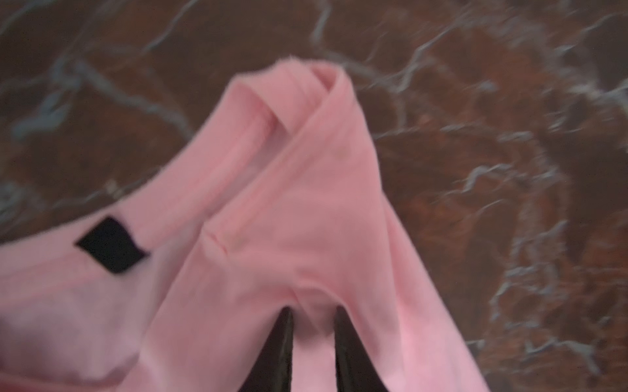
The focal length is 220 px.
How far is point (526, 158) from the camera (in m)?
0.118
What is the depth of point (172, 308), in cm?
9.4
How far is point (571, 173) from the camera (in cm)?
12.2
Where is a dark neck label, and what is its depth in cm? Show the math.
Position in the image: (110, 245)
Opposite edges: (93, 227), (128, 269)
Span in the image = sqrt((128 - 93)**2 + (269 - 227)**2) = 55 px
Actual span ~ 2.2 cm
Depth = focal length * actual span / span in the image = 220 * 2.2 / 55 = 8.8 cm
